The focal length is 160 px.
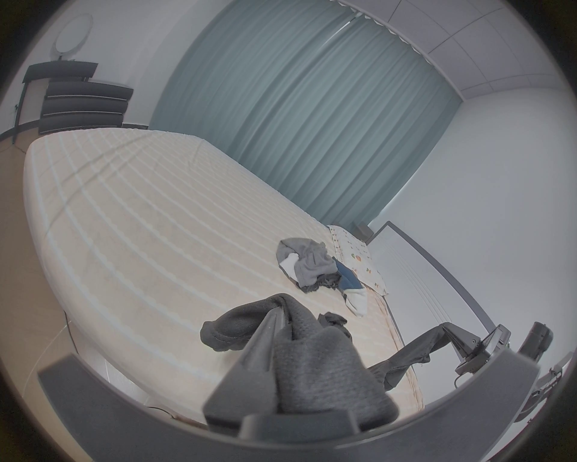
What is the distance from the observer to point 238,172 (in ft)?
3.787

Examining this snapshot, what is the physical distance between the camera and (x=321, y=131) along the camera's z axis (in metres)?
1.434

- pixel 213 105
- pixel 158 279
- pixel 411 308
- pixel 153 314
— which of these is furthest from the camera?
pixel 213 105

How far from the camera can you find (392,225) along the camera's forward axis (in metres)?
1.323

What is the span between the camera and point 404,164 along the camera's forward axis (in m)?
1.426

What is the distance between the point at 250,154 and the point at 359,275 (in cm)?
159.8

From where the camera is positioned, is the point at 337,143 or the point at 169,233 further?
the point at 337,143

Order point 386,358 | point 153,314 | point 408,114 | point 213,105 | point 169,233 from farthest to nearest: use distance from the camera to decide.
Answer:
point 213,105
point 408,114
point 386,358
point 169,233
point 153,314

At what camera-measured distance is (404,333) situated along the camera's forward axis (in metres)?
0.643

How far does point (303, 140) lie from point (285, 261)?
1410mm

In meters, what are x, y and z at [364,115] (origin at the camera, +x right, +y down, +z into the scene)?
(0.806, -1.197, 1.298)

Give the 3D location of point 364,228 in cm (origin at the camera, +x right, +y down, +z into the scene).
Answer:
(87.9, -2.5, 168.3)

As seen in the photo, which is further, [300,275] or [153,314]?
[300,275]

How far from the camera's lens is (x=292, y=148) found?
5.060 ft

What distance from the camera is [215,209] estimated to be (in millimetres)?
598

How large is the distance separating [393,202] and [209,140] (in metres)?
2.266

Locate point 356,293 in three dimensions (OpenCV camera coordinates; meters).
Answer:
(0.307, 0.279, 0.628)

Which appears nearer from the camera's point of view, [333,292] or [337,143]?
[333,292]

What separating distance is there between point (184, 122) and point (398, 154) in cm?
259.3

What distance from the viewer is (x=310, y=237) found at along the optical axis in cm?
101.4

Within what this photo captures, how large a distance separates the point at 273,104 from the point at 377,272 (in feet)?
6.092

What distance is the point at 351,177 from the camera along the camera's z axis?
1579 millimetres

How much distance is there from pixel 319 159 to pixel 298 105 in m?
0.620
